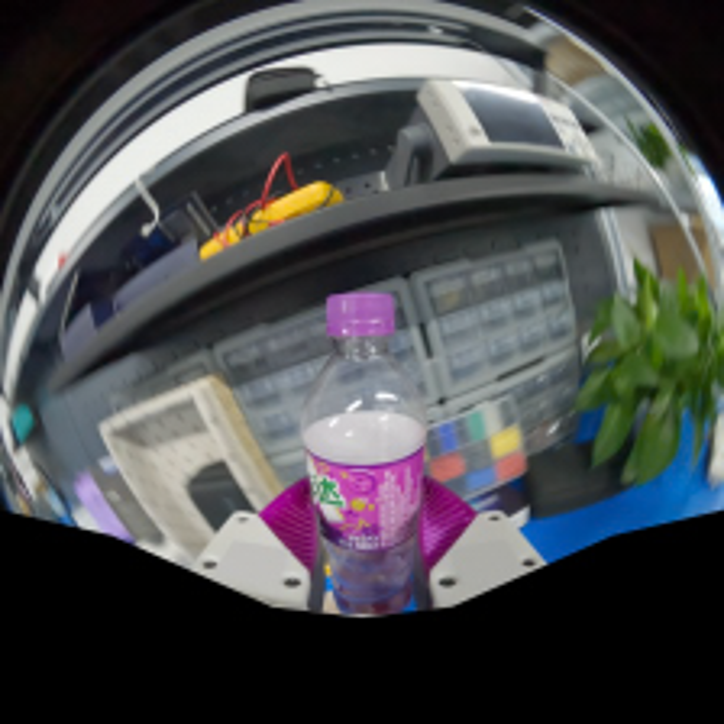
(1) Say whether pixel (328, 169) sits closer to the lens than pixel (318, 350) does. True or false?
Solution: False
(2) How long would a straight line from pixel (328, 169) to pixel (531, 189) be (meters)? Just the number.
Solution: 0.397
(3) Is pixel (276, 376) or pixel (531, 189) the nearer one?
Solution: pixel (531, 189)
